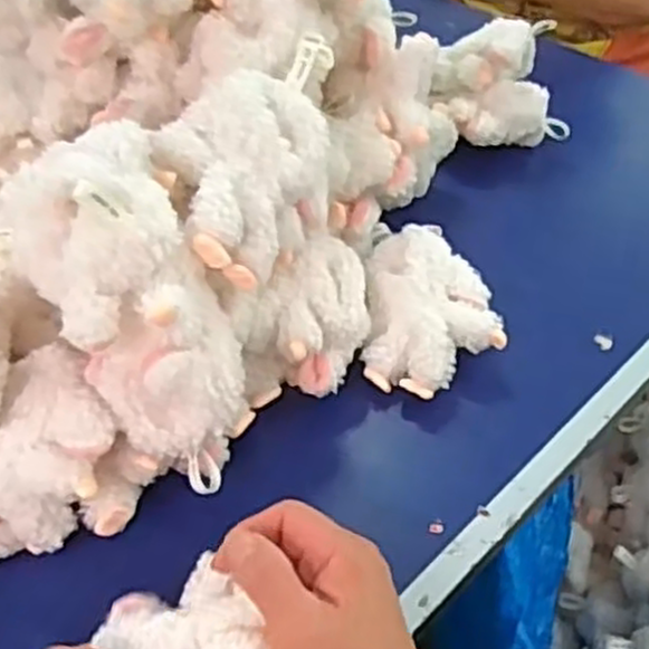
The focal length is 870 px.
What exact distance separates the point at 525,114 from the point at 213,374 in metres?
0.418

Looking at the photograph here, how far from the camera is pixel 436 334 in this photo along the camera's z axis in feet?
1.850

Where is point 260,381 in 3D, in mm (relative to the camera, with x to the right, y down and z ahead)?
(-39, 36, 554)

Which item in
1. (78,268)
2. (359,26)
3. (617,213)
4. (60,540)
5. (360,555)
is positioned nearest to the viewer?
(360,555)

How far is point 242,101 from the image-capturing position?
508 millimetres

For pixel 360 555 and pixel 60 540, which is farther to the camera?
pixel 60 540

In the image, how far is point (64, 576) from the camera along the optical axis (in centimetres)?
49.0

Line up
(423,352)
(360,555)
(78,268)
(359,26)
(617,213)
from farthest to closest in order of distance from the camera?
(617,213)
(359,26)
(423,352)
(78,268)
(360,555)

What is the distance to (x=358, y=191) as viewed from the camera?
0.601 metres

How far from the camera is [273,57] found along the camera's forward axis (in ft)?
1.812

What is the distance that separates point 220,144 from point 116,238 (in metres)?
0.091

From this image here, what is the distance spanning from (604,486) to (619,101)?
0.428 m

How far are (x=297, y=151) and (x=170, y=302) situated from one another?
127 mm

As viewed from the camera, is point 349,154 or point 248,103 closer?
point 248,103

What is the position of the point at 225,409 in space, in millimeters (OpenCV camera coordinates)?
(-53, 46, 480)

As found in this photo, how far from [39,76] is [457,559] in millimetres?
404

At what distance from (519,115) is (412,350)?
11.36 inches

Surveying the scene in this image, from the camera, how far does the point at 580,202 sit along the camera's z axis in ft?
2.469

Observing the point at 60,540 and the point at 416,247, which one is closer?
the point at 60,540

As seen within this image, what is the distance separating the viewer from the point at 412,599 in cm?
46.7

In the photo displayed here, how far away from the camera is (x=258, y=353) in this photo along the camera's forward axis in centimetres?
54.9

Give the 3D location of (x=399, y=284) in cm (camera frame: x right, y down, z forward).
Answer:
(5.1, -2.7, 58.4)

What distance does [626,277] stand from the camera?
2.177 ft
